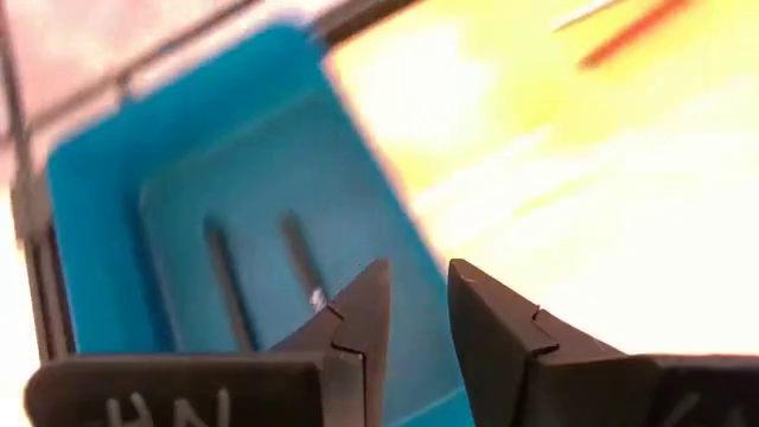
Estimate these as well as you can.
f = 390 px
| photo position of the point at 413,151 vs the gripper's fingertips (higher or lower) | higher |
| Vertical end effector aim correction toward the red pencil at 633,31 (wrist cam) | up |
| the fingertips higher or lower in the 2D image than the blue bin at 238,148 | lower |
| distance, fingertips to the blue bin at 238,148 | 228 millimeters |
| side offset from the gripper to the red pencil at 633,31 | 166 millimeters to the right |
